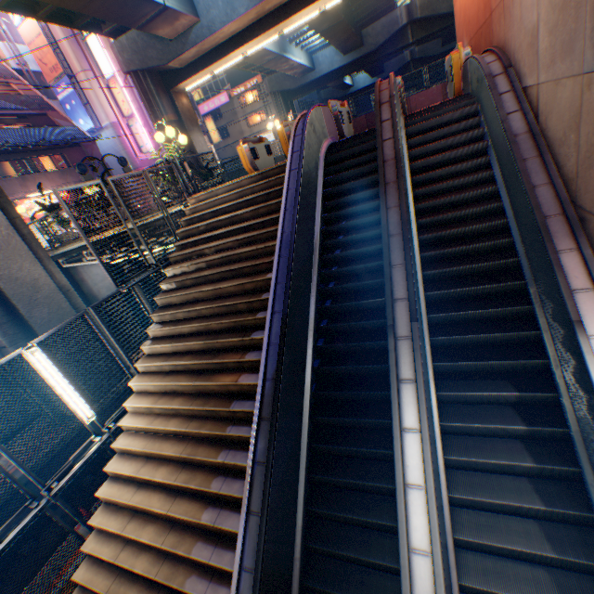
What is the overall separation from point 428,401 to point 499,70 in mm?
6042

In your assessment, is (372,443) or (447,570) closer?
(447,570)

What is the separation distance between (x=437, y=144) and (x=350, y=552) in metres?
7.38

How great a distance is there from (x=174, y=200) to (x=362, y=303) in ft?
22.6

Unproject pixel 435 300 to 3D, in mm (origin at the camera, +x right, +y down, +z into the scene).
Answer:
(2372, 56, 5078)

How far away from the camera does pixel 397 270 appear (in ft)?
14.4

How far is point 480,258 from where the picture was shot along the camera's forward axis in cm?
505

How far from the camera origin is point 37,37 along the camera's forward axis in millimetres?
26641

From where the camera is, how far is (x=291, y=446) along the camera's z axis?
14.5 ft

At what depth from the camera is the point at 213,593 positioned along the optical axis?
4.27 meters

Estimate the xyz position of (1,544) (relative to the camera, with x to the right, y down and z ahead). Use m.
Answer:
(-4.68, 3.92, 4.71)

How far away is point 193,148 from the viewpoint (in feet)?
66.7

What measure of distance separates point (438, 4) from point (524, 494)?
39.3 m

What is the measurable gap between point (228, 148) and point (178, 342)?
180ft

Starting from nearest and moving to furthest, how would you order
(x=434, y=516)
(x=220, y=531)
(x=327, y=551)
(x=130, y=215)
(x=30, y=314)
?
(x=434, y=516) → (x=327, y=551) → (x=220, y=531) → (x=130, y=215) → (x=30, y=314)

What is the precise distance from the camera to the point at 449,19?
28.8 metres

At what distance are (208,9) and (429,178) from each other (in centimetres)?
1649

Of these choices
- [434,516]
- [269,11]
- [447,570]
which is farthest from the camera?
[269,11]

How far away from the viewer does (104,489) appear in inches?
234

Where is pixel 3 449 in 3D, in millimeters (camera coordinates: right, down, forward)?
(-4934, 2564, 4988)

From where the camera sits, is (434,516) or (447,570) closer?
(434,516)

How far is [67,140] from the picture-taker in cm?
2488
